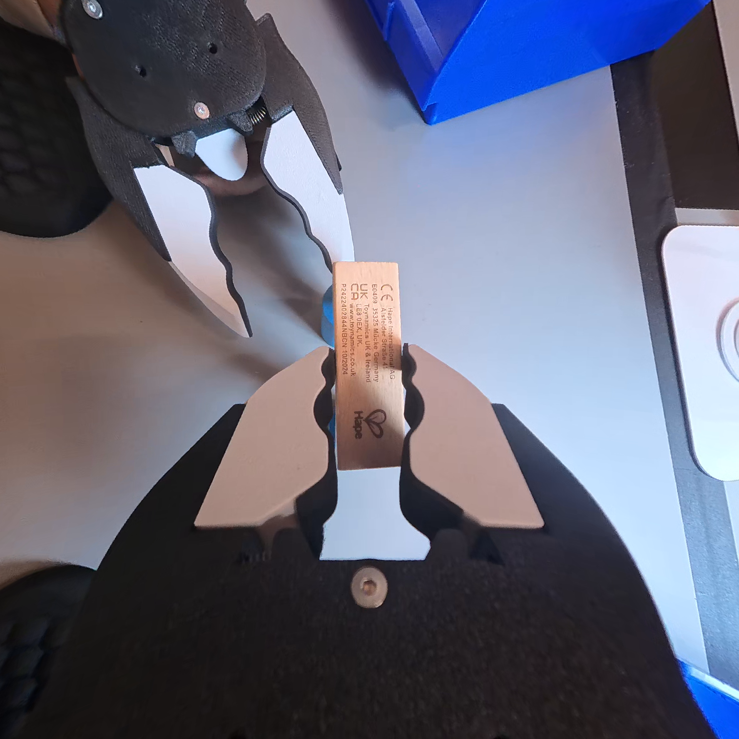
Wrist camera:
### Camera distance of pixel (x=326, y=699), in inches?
Pixel (x=326, y=699) sits about 1.5 inches away.

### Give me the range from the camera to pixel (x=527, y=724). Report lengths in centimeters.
Around 3.7 centimeters.

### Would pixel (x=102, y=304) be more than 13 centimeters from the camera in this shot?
yes

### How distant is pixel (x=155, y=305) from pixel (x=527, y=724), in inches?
10.2 inches

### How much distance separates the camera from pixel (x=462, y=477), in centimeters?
Depth: 7.2 centimeters.

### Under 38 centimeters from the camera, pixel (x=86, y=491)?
yes

